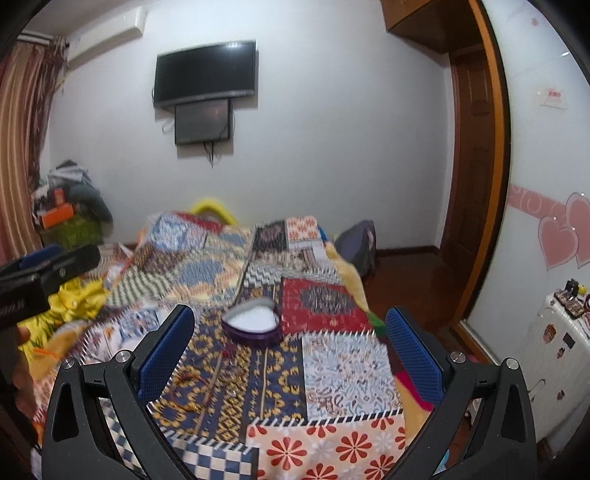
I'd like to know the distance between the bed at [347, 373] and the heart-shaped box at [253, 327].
Roughly 16 cm.
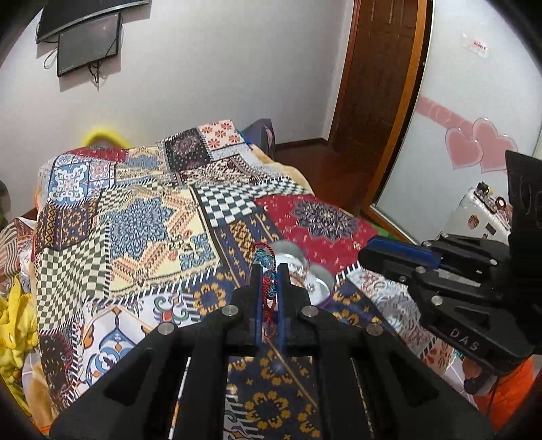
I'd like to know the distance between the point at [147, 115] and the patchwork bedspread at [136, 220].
Roughly 112 cm.
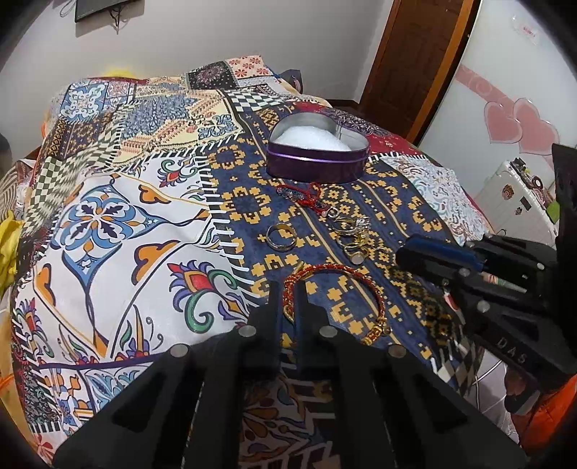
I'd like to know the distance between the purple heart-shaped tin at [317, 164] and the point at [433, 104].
Roughly 111 cm.
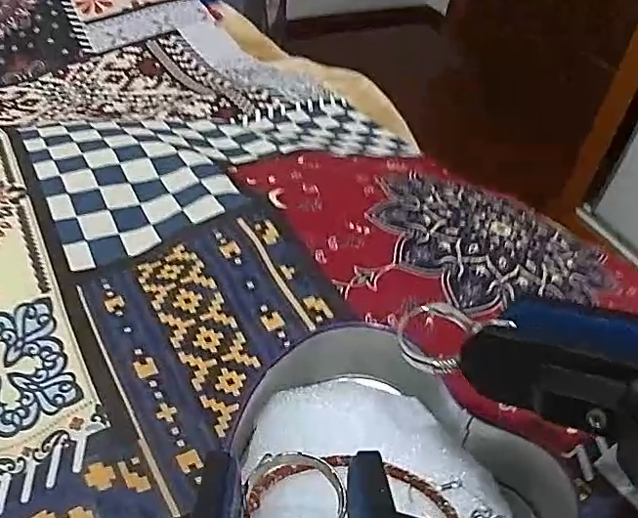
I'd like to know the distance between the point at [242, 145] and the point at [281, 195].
Roughly 7 cm.
